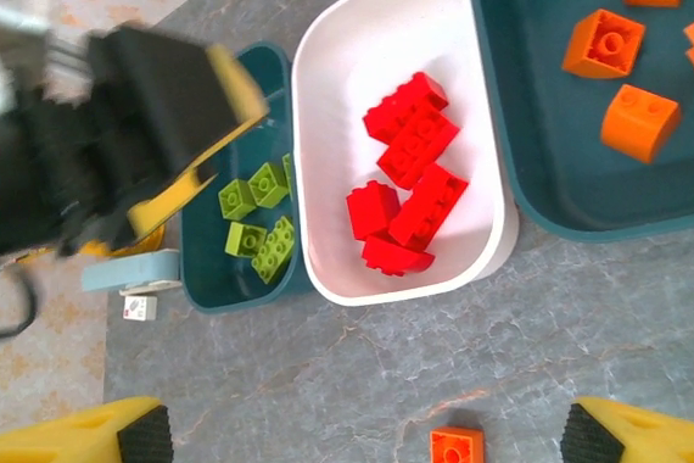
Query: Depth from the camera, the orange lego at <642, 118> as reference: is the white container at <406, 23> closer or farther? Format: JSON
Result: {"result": "farther"}
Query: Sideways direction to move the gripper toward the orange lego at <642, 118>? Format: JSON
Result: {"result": "right"}
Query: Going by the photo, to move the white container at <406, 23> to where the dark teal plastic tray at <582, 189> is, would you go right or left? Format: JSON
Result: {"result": "right"}
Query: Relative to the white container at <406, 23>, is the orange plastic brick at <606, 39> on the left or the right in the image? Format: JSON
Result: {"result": "right"}
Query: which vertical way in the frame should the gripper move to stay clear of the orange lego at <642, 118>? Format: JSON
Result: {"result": "down"}
